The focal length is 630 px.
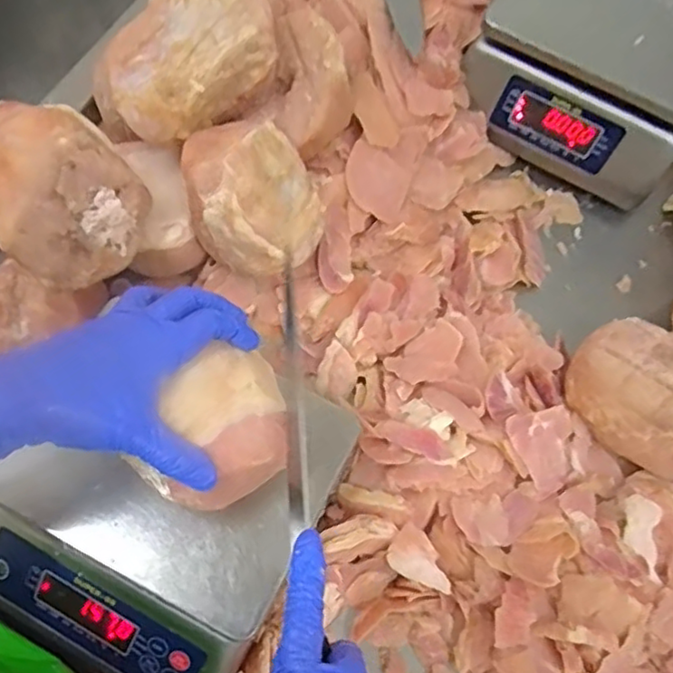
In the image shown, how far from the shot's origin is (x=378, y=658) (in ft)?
1.66

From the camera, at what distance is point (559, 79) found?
0.68m

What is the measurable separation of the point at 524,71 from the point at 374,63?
150 millimetres

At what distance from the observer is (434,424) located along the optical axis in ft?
1.76

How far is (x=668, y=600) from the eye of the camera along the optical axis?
20.83 inches

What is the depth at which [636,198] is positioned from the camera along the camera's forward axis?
0.72 meters

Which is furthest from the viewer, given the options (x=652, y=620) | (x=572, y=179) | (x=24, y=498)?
(x=572, y=179)

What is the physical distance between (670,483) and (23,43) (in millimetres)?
1276

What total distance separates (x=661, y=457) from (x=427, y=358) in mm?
208

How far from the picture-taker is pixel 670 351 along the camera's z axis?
0.58 metres

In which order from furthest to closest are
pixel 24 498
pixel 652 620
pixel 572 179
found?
pixel 572 179 > pixel 652 620 > pixel 24 498

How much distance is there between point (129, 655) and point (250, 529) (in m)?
0.14

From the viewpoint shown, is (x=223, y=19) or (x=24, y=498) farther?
(x=223, y=19)

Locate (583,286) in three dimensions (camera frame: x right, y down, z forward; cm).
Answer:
(24.9, -4.5, 69.4)

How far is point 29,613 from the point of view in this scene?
1.457 ft

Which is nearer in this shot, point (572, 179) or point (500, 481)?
point (500, 481)

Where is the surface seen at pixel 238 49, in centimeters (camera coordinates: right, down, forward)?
(-8.2, -22.7, 54.1)

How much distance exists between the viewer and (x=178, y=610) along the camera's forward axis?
0.41m

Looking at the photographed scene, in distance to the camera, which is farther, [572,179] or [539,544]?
[572,179]

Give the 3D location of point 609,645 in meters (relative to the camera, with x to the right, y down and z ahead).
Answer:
(0.215, 0.247, 0.500)

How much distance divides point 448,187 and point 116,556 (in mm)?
487

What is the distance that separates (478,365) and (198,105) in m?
0.33

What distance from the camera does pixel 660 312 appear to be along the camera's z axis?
0.68 meters
